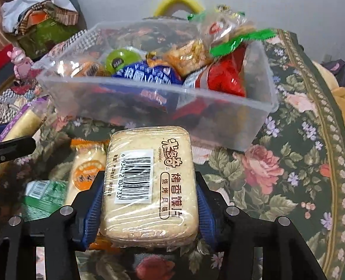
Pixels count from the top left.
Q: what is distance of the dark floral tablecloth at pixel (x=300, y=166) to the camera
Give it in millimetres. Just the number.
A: 160
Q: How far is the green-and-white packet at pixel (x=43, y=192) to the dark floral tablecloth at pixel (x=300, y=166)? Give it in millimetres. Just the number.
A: 253
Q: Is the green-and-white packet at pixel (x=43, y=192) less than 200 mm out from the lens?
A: yes
